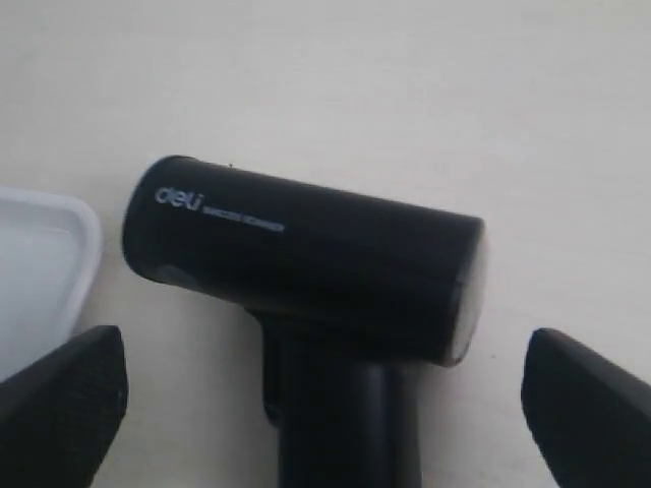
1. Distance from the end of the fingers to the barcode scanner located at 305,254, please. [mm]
29 mm
